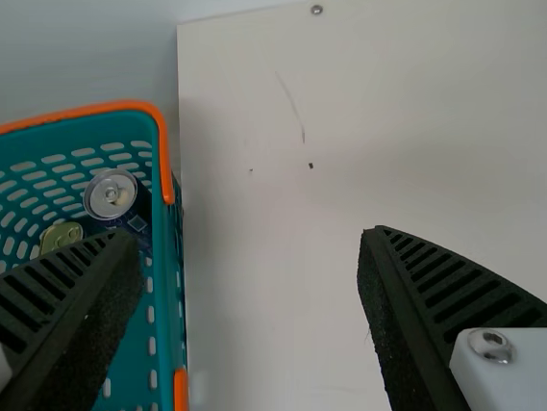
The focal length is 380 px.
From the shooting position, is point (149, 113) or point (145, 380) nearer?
point (149, 113)

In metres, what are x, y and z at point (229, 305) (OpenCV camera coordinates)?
(-0.037, 0.085, 0.318)

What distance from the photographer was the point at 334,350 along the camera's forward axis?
295 mm

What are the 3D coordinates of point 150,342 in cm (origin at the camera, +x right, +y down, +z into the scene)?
(-14.8, 16.5, 45.1)

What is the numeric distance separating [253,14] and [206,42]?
0.07 m

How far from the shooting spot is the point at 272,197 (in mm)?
352

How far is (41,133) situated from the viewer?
37.2 cm

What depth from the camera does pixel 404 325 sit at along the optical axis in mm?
80

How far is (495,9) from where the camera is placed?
0.41m

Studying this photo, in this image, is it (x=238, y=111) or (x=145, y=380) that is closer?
(x=238, y=111)

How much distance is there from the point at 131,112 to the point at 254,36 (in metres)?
0.17

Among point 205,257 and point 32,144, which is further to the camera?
point 32,144

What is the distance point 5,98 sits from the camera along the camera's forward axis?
20.34 inches

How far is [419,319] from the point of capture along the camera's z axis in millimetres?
81

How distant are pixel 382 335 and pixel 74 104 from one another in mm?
577

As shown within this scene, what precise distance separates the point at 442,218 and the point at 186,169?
244 mm

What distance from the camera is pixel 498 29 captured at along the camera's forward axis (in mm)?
400
